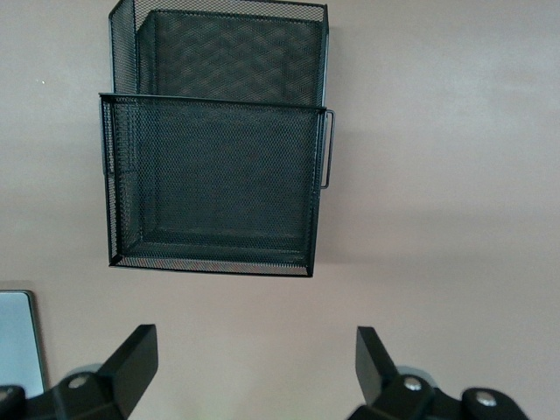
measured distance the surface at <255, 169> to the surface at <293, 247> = 13.3 cm
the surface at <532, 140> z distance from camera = 52.2 cm
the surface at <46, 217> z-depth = 54.2 cm
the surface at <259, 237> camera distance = 54.2 cm
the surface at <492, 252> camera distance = 56.0 cm
